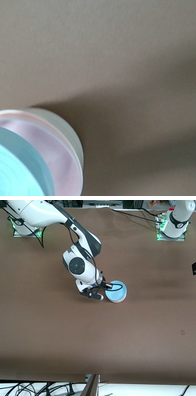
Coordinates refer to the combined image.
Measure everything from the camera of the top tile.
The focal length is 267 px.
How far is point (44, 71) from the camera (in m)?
0.256
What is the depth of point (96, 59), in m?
0.237
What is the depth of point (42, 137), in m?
0.237
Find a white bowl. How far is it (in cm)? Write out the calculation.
Pixel: (62, 127)
Edge pixels: (12, 109), (82, 188)
Size in the image = √((82 − 12)² + (188 − 109)²) = 106 px
Physical size ≈ 9.4 cm
Distance from the camera = focal length × physical size ÷ size in the image = 267 × 9.4 ÷ 106 = 23.7 cm
